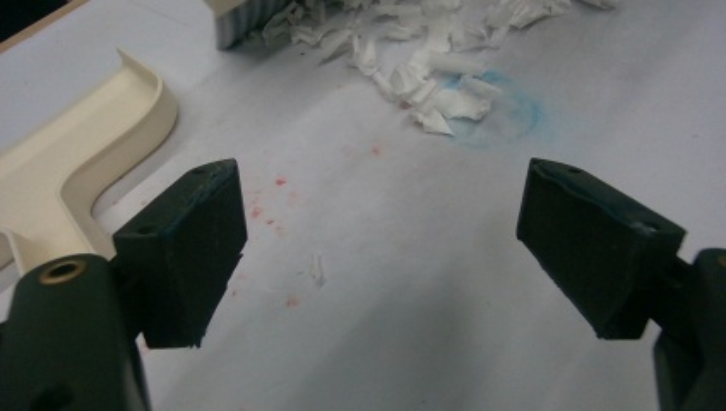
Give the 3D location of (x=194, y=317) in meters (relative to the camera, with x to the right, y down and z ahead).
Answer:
(-0.035, 0.023, 0.077)

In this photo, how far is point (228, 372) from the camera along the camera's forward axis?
12.7cm

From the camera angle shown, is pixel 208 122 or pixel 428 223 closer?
pixel 428 223

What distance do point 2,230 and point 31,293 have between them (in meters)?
0.14

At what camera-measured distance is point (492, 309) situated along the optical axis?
0.12 m

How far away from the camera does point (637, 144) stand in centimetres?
14.3

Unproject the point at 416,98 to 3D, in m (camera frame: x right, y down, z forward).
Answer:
(0.026, -0.052, 0.181)

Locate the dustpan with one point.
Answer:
[76, 163]

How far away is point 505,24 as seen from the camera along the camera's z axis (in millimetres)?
195

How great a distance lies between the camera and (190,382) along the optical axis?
0.13 m

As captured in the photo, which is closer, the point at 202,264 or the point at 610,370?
the point at 202,264

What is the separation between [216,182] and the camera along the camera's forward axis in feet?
0.30

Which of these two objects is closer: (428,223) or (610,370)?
(610,370)

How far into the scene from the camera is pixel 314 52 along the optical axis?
0.732 feet

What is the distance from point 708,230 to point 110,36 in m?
0.39

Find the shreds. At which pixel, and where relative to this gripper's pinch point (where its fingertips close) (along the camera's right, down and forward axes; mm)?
(411, 52), offset (22, -79, 94)

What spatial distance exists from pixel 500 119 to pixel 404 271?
0.08m

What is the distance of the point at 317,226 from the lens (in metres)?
0.15

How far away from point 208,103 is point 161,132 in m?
0.03
